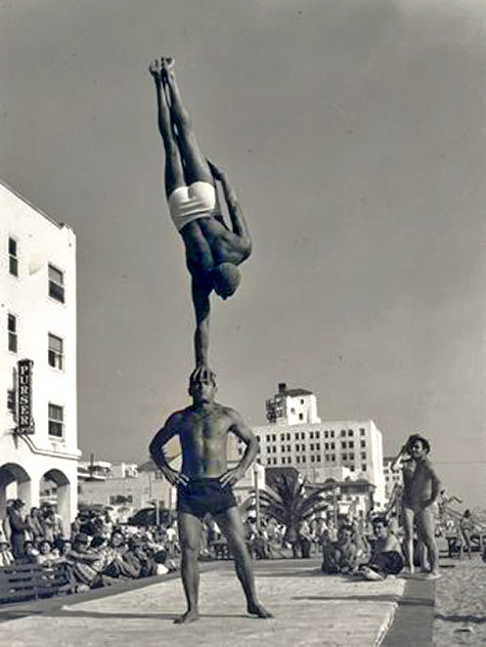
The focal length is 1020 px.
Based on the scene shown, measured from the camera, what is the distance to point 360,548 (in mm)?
18828

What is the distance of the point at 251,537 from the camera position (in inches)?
958

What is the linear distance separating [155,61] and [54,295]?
69.8ft

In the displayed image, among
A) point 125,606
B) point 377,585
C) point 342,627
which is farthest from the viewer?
point 377,585

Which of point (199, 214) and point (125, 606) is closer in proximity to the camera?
point (199, 214)

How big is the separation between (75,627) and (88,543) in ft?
29.1

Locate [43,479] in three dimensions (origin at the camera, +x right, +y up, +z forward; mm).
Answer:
(-6112, -4780, 31312)

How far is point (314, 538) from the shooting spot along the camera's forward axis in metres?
27.5

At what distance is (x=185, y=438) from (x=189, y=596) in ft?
4.07

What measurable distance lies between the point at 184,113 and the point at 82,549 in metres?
8.62

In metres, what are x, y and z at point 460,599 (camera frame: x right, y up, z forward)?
(2.30, -2.91, 10.77)

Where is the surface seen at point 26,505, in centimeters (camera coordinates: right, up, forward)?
(-551, -461, 2597)

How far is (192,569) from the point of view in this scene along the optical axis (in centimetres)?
797

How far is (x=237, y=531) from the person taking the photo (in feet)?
26.2

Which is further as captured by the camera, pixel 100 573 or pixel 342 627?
pixel 100 573

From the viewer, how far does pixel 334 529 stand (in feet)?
107

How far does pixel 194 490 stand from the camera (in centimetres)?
787

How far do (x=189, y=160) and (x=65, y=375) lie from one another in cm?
2207

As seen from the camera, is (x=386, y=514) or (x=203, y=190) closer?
(x=203, y=190)

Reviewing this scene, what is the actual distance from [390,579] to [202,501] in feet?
18.1

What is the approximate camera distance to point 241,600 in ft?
33.3

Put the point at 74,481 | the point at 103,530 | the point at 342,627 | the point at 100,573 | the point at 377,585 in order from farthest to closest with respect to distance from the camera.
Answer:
1. the point at 74,481
2. the point at 103,530
3. the point at 100,573
4. the point at 377,585
5. the point at 342,627

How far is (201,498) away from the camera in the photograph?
786cm
